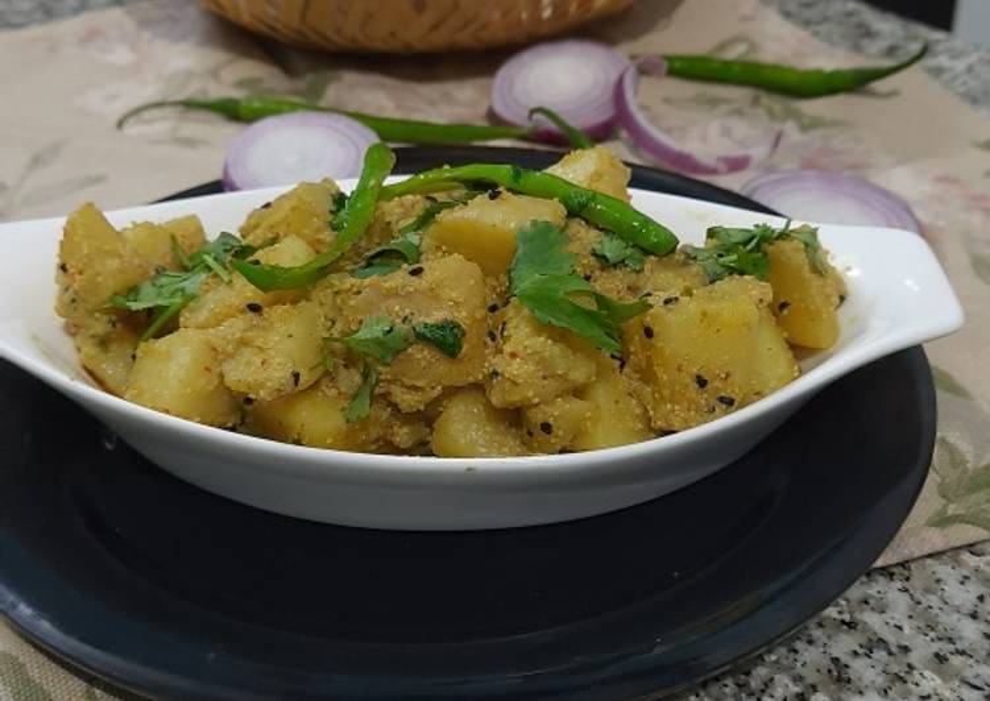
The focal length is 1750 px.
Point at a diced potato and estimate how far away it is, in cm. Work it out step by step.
Location: (708, 353)
Edges: (640, 388), (774, 320)
Span in the image = √((774 - 640)² + (388 - 320)²) = 150 px
Actual span ≈ 2.9 cm
Depth = focal length · actual span / span in the image = 1750 · 2.9 / 150 = 33.8 cm
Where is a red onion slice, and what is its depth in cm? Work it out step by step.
Location: (831, 199)
Edges: (744, 185), (916, 218)
Span in the image = √((916 - 744)² + (218 - 185)²) = 175 px
Actual span ≈ 4.9 cm
Depth = focal length · actual span / span in the image = 1750 · 4.9 / 175 = 49.0 cm
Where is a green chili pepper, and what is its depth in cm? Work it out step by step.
Location: (371, 121)
Edges: (125, 113), (529, 133)
Span in the image = √((529 - 125)² + (133 - 113)²) = 404 px
Actual span ≈ 12.3 cm
Depth = focal length · actual span / span in the image = 1750 · 12.3 / 404 = 53.3 cm
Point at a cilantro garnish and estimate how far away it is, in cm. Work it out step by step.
Location: (750, 249)
Edges: (686, 254), (820, 244)
Span in the image = √((820 - 686)² + (254 - 244)²) = 134 px
Actual span ≈ 2.8 cm
Depth = focal length · actual span / span in the image = 1750 · 2.8 / 134 = 36.6 cm
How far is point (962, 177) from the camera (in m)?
0.511
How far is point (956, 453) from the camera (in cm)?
38.4
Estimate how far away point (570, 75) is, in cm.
55.9
